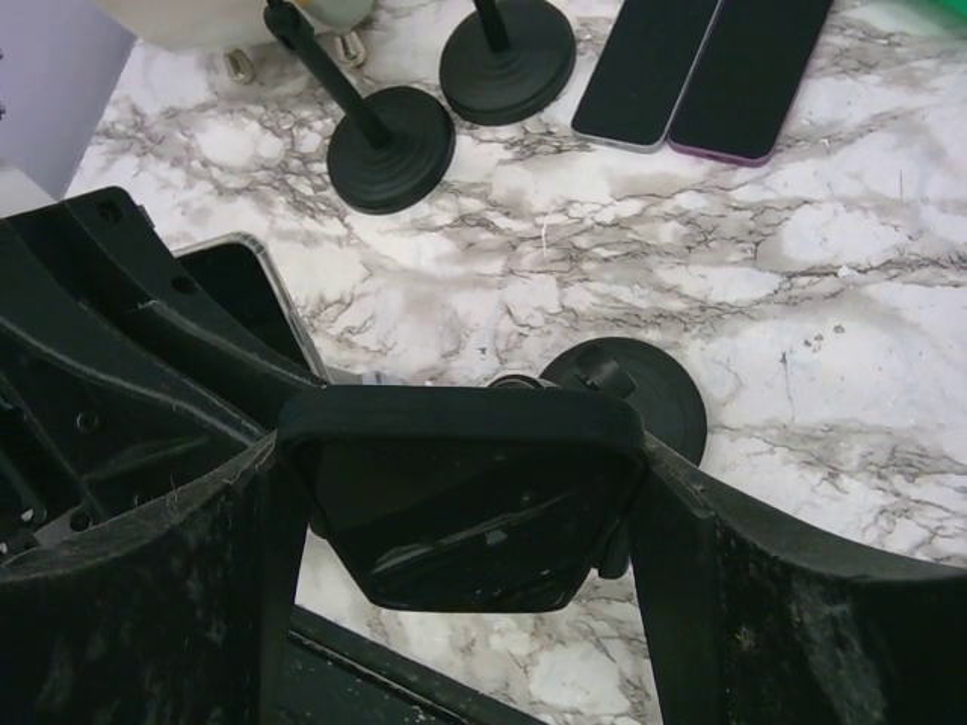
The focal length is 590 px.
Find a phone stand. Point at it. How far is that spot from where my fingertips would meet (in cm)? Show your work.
Where the fingertips would meet: pixel (464, 444), depth ≈ 14.9 cm
Phone stand: pixel (508, 56), depth ≈ 45.4 cm
Forward = object depth − fingertip depth = 45.4 − 14.9 = 30.5 cm
Right of the fingertips ≈ 2.1 cm
Down from the fingertips ≈ -25.9 cm
Straight-line distance = √(forward² + right² + down²) = √(30.5² + 2.1² + (-25.9)²) = 40.1 cm
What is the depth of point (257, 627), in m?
0.11
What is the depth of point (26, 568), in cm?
6.6
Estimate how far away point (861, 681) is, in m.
0.06
